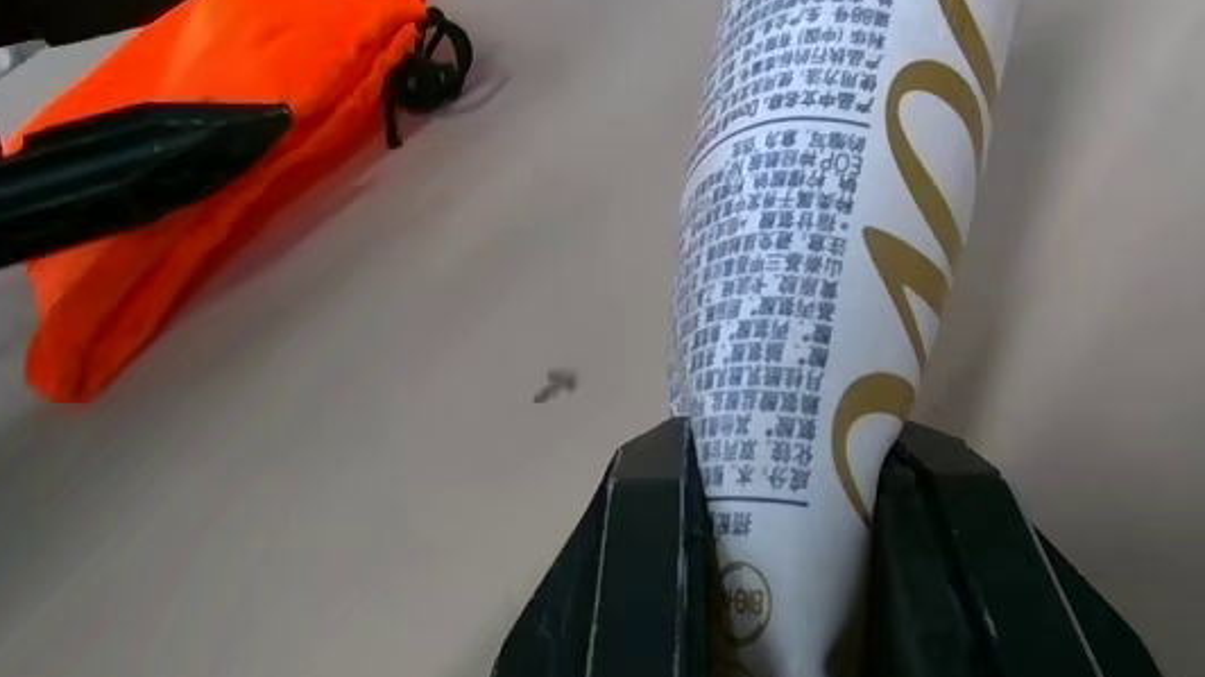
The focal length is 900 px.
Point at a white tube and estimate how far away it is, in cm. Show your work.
Location: (870, 3)
Edges: (673, 334), (920, 371)
Size in pixels = sqrt((920 - 673)**2 + (371 - 334)**2) = 250 px
True size ~ 2.3 cm
Distance from the camera = focal length * true size / size in pixels = 900 * 2.3 / 250 = 8.3 cm
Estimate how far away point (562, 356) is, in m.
0.154
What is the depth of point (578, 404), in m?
0.145
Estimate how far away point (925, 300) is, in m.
0.083
